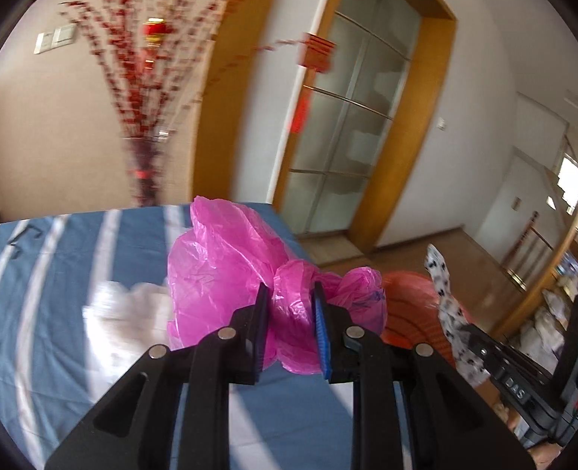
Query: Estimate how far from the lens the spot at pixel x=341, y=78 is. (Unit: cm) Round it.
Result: Approx. 108cm.
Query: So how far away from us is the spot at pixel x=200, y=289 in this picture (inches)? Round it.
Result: Approx. 5in.
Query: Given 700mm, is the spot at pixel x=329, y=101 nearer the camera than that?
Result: No.
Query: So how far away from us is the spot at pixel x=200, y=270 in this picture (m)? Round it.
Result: Approx. 0.14m.
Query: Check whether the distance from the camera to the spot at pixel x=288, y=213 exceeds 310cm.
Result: No.
